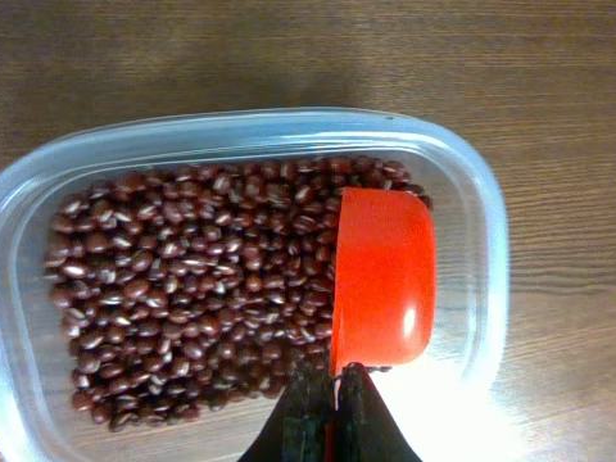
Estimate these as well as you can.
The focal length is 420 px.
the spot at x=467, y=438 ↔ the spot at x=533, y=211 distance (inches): 5.5
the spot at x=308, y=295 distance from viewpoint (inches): 6.3
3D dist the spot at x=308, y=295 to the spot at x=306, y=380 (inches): 3.0
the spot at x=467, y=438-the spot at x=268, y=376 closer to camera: spot at x=268, y=376
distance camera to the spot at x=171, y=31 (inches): 6.9
